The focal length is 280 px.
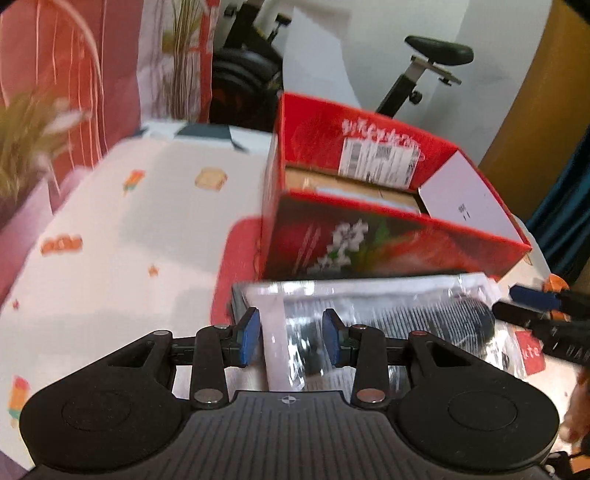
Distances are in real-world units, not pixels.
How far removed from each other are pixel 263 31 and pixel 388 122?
26.45 inches

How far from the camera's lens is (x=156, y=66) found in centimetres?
42.0

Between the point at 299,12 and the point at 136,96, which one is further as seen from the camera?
the point at 299,12

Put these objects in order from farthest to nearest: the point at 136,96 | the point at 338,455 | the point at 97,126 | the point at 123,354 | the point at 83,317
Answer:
the point at 136,96
the point at 97,126
the point at 83,317
the point at 123,354
the point at 338,455

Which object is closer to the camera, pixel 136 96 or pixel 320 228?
pixel 320 228

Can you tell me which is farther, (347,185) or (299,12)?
(299,12)

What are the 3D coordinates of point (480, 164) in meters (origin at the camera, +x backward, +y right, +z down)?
(-0.693, 0.608, -0.268)

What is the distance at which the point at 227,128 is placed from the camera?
49.9 centimetres

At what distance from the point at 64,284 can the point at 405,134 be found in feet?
1.626

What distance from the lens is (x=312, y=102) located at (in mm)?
340

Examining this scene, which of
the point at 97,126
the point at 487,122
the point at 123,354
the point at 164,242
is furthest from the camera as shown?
the point at 487,122

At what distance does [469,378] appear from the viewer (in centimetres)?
5.7

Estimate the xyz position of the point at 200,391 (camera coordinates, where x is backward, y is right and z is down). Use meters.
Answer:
(-0.063, -0.023, 0.037)

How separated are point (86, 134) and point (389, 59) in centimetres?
115.7

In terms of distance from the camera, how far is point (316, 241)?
22.4 cm

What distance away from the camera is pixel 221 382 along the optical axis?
2.66 inches

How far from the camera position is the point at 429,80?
0.969 metres

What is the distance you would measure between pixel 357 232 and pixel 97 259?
273 millimetres

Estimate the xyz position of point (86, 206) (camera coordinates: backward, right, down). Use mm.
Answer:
(-296, -276, -57)

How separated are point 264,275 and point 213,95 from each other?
853 millimetres

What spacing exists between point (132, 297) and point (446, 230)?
0.990ft

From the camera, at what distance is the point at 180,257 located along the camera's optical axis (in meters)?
0.284

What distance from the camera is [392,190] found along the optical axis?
0.448 metres
